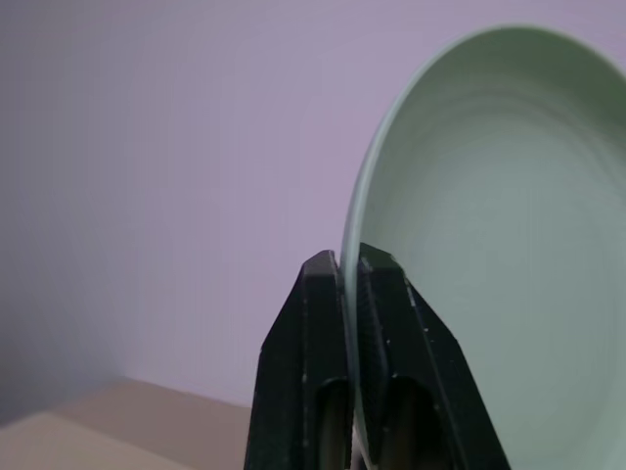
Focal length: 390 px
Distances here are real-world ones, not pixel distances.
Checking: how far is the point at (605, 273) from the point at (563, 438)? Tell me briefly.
approx 6.7 cm
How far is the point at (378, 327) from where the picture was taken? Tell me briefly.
Around 6.7 cm.
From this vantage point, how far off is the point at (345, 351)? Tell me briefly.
Its depth is about 6.3 cm.
